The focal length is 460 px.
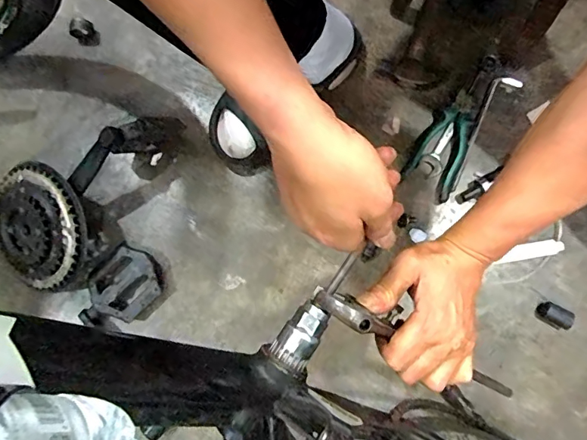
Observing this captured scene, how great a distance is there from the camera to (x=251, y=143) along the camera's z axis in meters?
0.652

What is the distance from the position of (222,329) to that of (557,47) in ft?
2.195

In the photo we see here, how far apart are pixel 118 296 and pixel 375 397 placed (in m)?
0.380

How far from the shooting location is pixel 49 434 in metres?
0.164

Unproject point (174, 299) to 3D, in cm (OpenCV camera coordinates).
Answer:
(-16.8, 11.2, 66.0)

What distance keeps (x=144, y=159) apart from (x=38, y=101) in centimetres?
19.0

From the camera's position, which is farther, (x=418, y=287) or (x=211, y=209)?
(x=211, y=209)

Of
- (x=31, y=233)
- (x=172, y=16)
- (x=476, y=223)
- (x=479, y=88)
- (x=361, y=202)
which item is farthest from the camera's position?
(x=479, y=88)

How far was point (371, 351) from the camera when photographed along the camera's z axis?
0.626m

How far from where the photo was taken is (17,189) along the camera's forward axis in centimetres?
62.5

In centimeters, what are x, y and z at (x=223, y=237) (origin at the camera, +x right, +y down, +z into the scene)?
(-10.2, 2.6, 67.8)

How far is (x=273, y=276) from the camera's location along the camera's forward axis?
66.0 centimetres

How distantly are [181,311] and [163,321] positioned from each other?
0.030m

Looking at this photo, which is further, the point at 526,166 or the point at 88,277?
the point at 88,277

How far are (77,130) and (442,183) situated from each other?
1.815 ft

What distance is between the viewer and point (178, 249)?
67.1cm

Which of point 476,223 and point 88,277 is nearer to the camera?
point 476,223

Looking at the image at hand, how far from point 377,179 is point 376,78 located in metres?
0.464

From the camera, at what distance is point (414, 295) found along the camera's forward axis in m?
0.383

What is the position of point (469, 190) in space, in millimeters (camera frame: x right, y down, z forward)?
(254, -42, 657)

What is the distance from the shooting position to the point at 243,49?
24.2 centimetres

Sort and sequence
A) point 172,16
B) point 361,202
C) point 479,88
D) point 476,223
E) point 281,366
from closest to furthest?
1. point 172,16
2. point 361,202
3. point 281,366
4. point 476,223
5. point 479,88

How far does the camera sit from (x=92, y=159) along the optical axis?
0.605 meters
